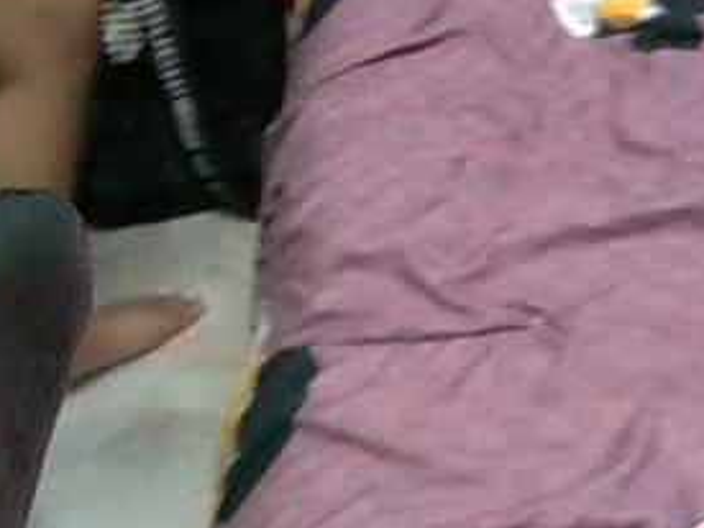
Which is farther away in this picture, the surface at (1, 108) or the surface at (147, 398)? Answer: the surface at (147, 398)
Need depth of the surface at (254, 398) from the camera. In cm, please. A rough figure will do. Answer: 59 cm
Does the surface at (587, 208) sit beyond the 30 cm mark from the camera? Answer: yes
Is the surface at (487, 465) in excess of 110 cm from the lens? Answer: no
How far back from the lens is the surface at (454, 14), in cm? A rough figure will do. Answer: 81 cm
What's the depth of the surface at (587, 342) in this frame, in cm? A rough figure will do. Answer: 53 cm
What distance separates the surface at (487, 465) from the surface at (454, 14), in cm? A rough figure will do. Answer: 43 cm
